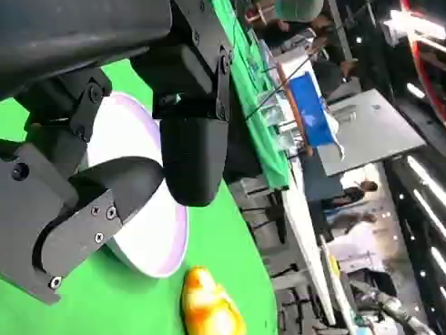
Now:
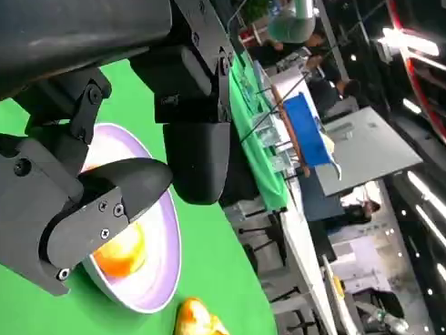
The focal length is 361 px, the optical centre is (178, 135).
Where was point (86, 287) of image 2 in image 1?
[102, 252]
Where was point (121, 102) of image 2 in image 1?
[131, 73]
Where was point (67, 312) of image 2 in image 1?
[83, 273]
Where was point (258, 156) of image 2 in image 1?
[262, 134]
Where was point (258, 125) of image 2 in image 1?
[262, 103]
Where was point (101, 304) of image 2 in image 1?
[116, 267]
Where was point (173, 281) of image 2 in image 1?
[182, 250]
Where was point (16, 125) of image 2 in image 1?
hidden
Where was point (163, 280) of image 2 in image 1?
[172, 248]
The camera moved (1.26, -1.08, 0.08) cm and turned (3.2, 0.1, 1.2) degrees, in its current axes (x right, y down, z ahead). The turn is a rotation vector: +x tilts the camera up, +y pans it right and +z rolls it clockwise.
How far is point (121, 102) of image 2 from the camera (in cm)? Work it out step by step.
Match in image 1: (131, 73)
Lens distortion: small
With the camera's turn undone = (131, 73) rotated by (-3.2, -0.1, -1.2) degrees = (130, 95)
Parallax in x = 130 - 121 = 9 px, too small to triangulate
Depth ≈ 49.7 cm
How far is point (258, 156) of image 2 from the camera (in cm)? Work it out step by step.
Match in image 1: (262, 134)
Lens distortion: small
With the camera's turn undone = (262, 134) rotated by (-3.2, -0.1, -1.2) degrees = (262, 152)
Parallax in x = 262 - 258 = 4 px, too small to triangulate
Depth ≈ 123.2 cm
